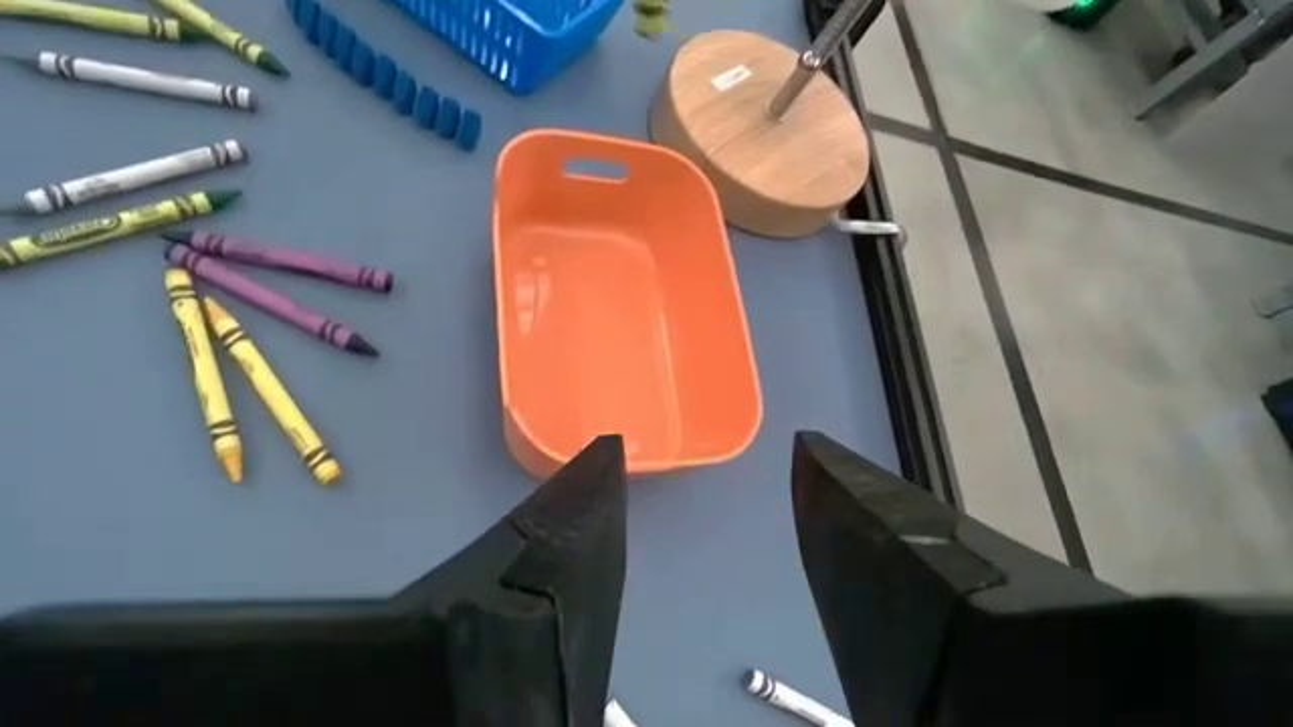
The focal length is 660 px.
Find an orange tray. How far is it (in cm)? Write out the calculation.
Pixel: (627, 352)
Edges: (498, 306), (738, 293)
Apparent size = √((738 - 498)² + (306 - 293)²) = 240 px
Actual size ≈ 11.1 cm
Distance = focal length · actual size / apparent size = 660 · 11.1 / 240 = 30.5 cm
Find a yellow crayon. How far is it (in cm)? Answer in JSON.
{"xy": [235, 342], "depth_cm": 25.9}
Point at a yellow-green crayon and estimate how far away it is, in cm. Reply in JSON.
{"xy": [87, 233], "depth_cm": 25.5}
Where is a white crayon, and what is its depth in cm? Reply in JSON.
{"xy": [51, 198], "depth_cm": 25.6}
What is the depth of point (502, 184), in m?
0.286
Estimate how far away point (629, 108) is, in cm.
40.3
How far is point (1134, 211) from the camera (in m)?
2.341
